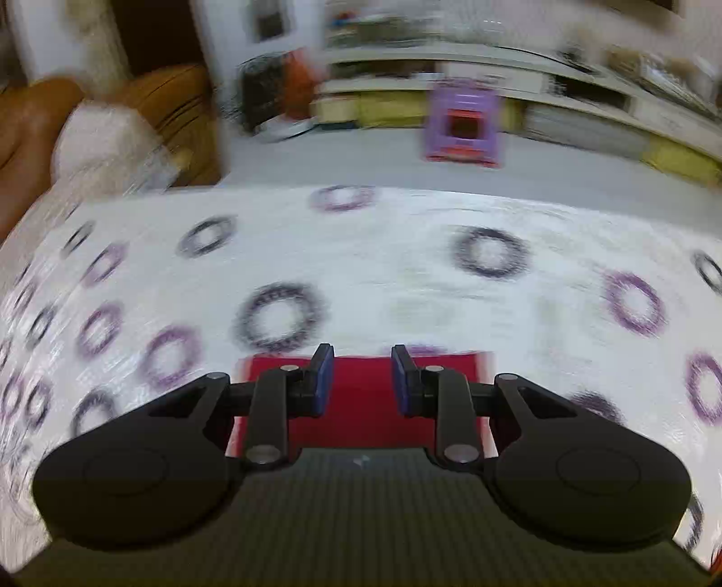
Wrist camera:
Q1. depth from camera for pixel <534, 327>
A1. 0.222m.

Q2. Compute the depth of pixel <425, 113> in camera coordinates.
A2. 1.348m.

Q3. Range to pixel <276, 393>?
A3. 0.078m.

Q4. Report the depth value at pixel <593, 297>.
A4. 0.230m.

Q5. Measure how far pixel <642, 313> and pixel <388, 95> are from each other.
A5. 1.416m.

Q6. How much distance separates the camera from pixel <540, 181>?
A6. 1.111m.

